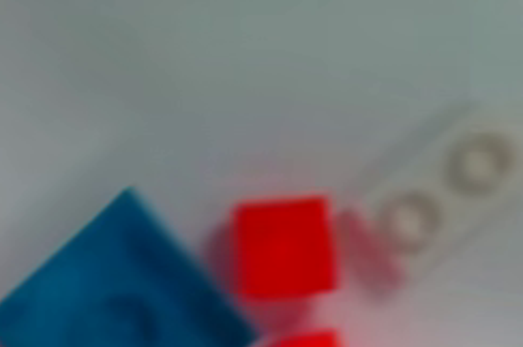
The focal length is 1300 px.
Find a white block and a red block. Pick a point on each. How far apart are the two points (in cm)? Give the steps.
White block: at (442, 193), depth ≈ 21.5 cm
Red block: at (281, 249), depth ≈ 20.9 cm
Difference across the image ≈ 2.8 cm
Depth difference = 21.5 − 20.9 = 0.6 cm
Straight-line distance = √(difference across the image² + depth difference²) = √(2.8² + 0.6²) = 2.9 cm
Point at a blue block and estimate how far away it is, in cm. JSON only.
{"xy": [114, 330], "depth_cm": 20.6}
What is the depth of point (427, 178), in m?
0.216
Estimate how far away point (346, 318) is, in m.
0.218
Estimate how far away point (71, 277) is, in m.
0.206
